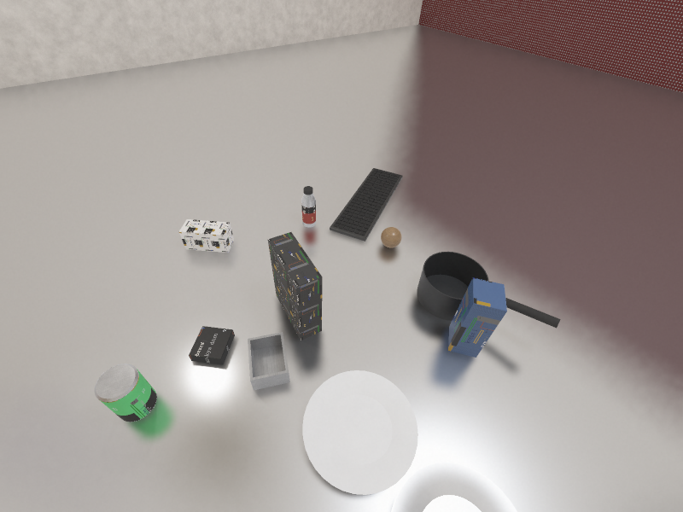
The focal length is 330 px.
**Guess how far the can @ x=125, y=392 is from the lens.**
Around 611 mm.

**Guess how far the plate @ x=360, y=432 is from the lens.**
Around 678 mm.

**Guess how far the box @ x=476, y=317 is from the lens.**
Around 712 mm.

**Guess how far the pot @ x=455, y=283 is from the lens.**
Around 974 mm.

**Guess how far the spot at x=484, y=427 is from the lens.**
Around 699 mm.

